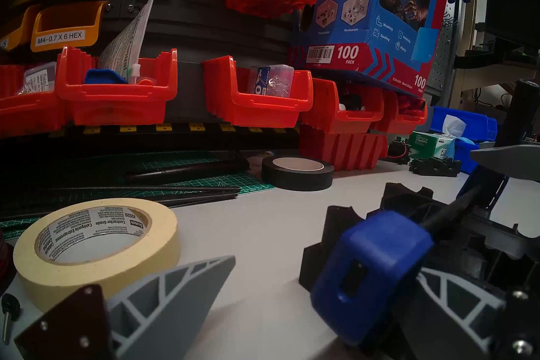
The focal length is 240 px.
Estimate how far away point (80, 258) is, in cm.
14.4
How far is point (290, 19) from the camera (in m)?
0.407
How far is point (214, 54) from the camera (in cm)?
37.4
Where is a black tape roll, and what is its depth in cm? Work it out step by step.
Position in the image: (290, 172)
Opposite edges: (261, 168), (332, 177)
Span in pixels = sqrt((332 - 261)^2 + (177 - 168)^2) = 72 px
True span: about 10.2 cm
Depth = focal length * true span / span in pixels = 240 * 10.2 / 72 = 34.0 cm
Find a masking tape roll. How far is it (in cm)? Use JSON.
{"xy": [109, 243], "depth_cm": 16.5}
